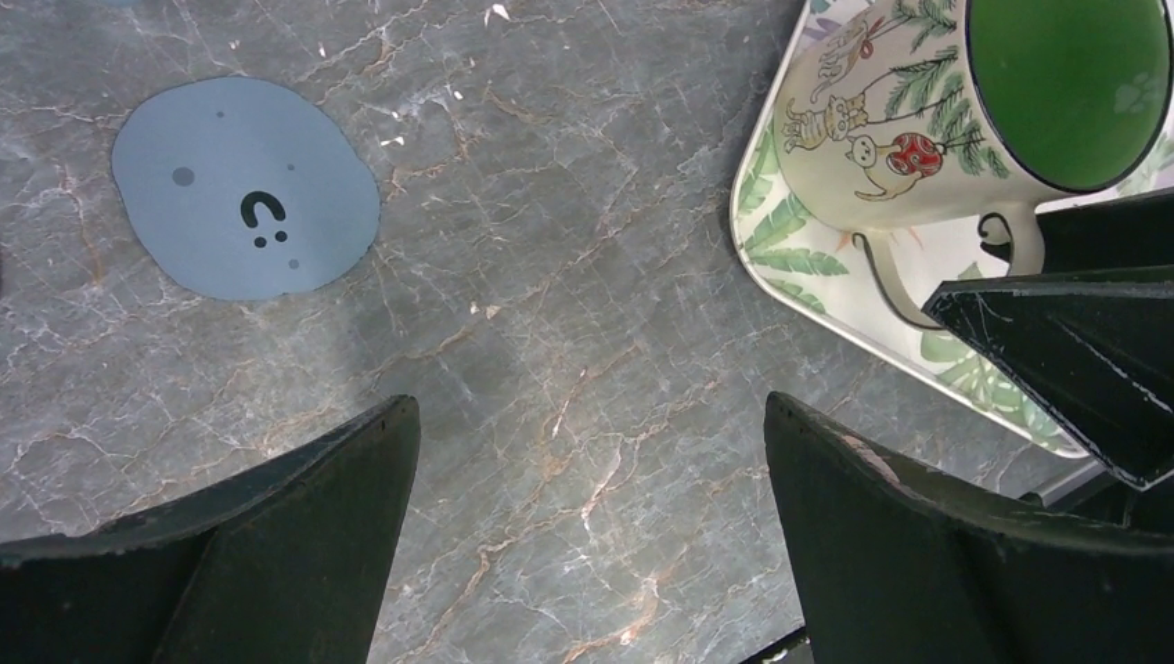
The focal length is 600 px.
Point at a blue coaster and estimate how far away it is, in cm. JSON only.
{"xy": [247, 187], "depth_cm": 22.2}
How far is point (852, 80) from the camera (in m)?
0.247
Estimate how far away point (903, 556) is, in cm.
8.1
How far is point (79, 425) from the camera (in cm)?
20.9
